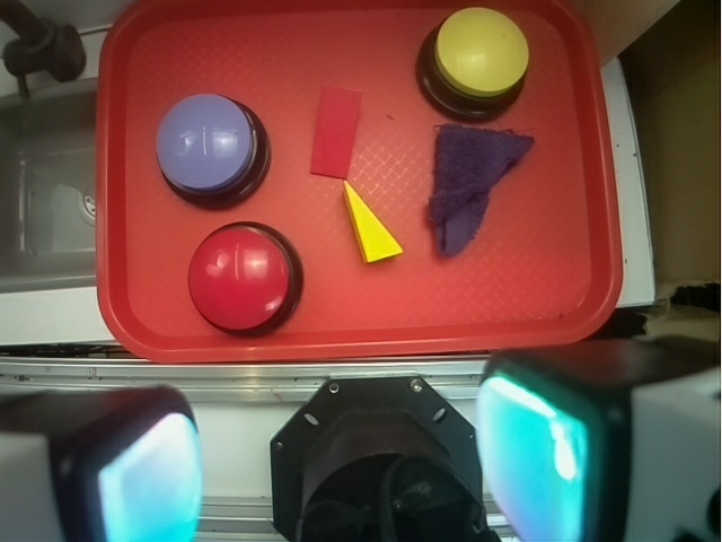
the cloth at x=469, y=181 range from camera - 27.1 centimetres
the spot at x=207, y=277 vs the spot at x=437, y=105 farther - the spot at x=437, y=105
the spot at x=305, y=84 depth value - 29.7 centimetres
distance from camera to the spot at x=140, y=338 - 28.3 centimetres
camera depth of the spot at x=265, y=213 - 29.4 centimetres
